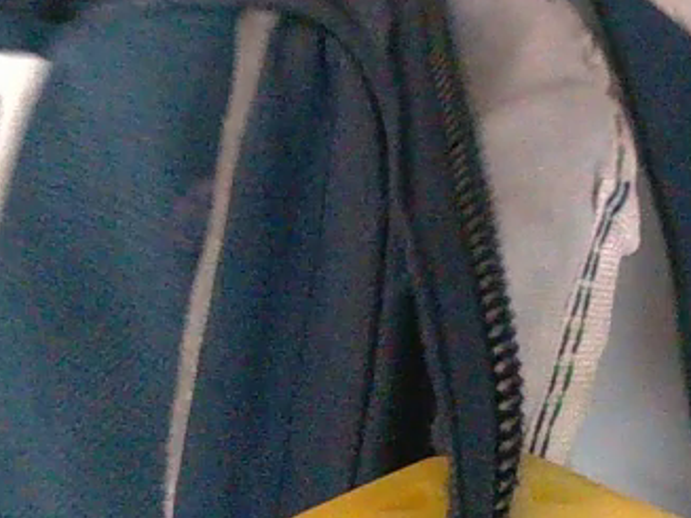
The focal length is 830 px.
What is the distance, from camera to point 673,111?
189 mm

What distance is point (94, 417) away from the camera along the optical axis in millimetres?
220

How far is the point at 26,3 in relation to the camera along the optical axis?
0.279m

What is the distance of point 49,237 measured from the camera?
0.785 feet

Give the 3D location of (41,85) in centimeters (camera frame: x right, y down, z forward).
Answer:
(-8.8, -5.1, 25.3)

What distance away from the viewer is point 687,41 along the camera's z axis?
194 mm

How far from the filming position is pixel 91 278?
0.752ft

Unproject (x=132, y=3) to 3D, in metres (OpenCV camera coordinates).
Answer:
(-0.060, -0.073, 0.240)

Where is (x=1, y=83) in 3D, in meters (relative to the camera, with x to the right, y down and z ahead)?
(-0.107, -0.056, 0.273)

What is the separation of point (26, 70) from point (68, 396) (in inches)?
4.19

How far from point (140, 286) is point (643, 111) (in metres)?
0.134

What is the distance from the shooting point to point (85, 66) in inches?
9.58

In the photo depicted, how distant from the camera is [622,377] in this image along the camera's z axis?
0.228 meters

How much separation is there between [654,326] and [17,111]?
0.200 meters

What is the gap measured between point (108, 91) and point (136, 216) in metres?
0.039

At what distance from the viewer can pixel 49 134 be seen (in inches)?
9.70
